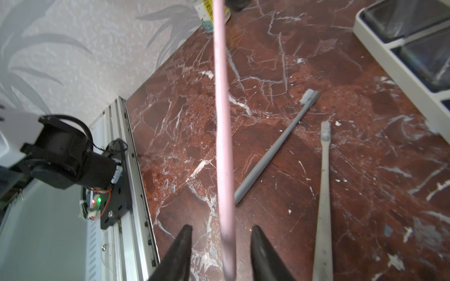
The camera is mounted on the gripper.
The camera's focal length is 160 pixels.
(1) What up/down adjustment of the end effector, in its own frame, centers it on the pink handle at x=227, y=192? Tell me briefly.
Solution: Roughly 3.4 centimeters up.
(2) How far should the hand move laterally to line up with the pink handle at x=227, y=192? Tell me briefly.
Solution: Around 0.3 centimeters to the right.
